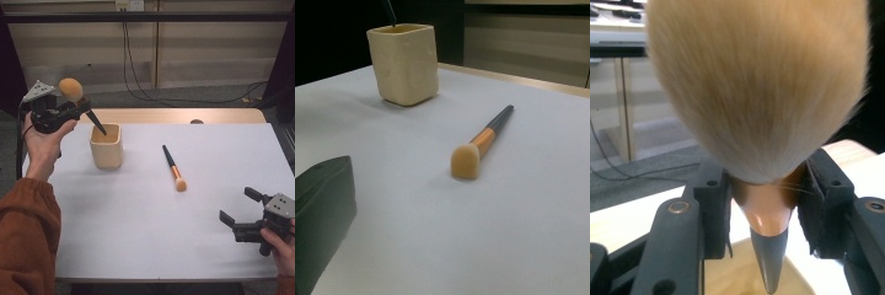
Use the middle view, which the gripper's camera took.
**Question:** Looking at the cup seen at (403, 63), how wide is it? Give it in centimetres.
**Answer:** 9.8 cm, roughly.

